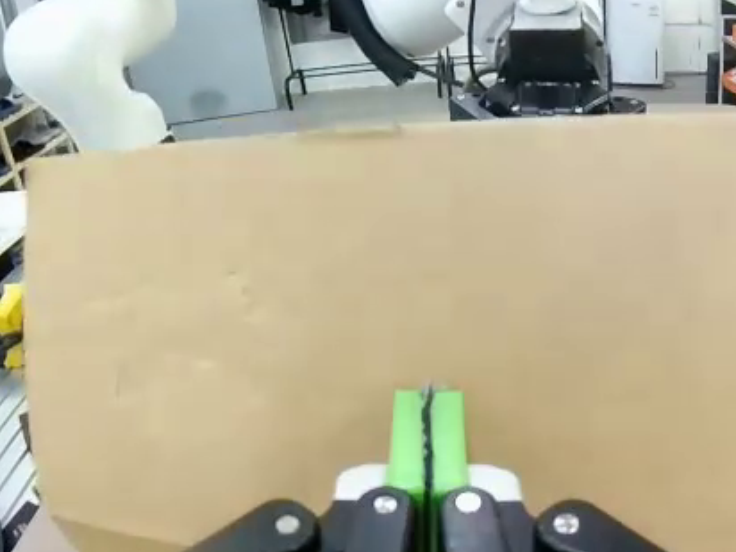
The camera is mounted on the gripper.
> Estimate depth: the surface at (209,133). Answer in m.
~3.787 m.
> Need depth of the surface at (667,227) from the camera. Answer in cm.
~14.9 cm.
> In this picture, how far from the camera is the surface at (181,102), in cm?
~399.8 cm.
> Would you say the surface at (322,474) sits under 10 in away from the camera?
Yes.
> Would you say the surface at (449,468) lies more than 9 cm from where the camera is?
Yes.
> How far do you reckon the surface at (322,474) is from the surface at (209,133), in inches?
~151.9 in.
